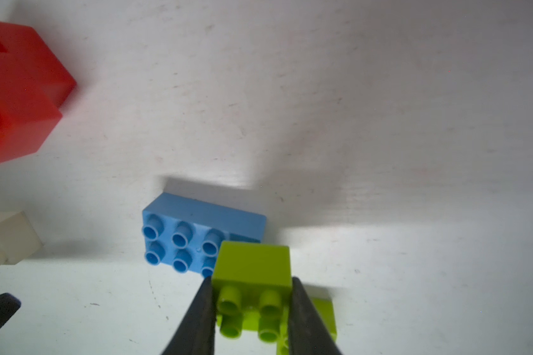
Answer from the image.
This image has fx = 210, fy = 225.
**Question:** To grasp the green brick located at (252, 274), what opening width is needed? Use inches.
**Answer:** It measures about 1.1 inches.

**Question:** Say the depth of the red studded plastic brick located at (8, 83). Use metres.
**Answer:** Maybe 0.085 metres.

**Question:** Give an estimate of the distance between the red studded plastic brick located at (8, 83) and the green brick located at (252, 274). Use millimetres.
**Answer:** 119 millimetres

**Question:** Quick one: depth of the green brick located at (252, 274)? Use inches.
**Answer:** Maybe 3.2 inches.

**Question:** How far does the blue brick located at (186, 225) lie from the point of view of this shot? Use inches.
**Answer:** 4.1 inches.

